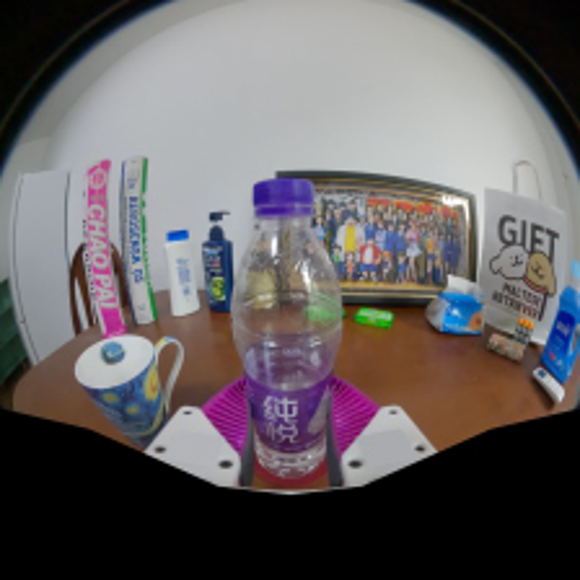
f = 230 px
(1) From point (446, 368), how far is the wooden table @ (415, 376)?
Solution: 0.07 metres
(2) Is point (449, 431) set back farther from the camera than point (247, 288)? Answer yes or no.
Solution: yes
